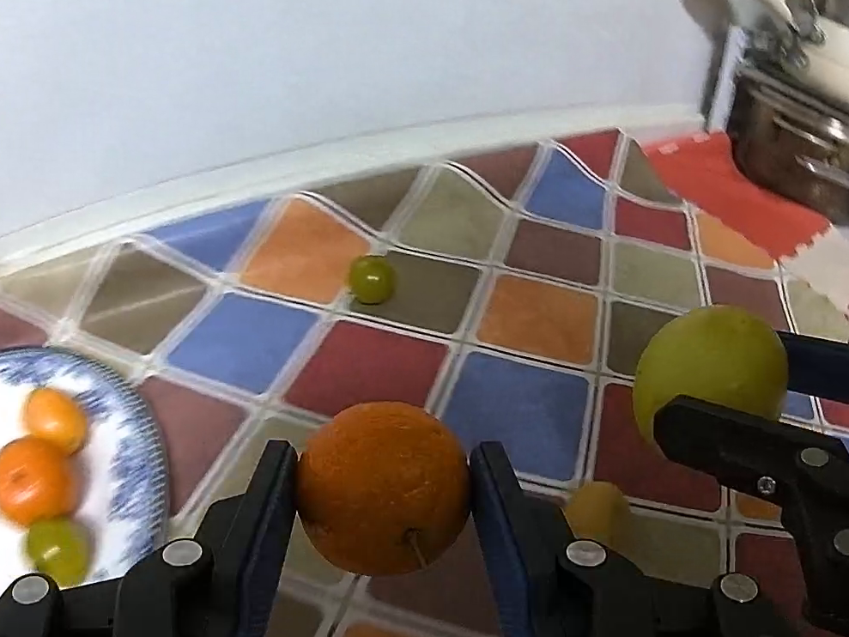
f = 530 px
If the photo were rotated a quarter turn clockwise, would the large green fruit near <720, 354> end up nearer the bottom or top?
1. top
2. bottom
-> 2
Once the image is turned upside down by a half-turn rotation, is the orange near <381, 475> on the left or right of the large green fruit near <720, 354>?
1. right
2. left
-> 1
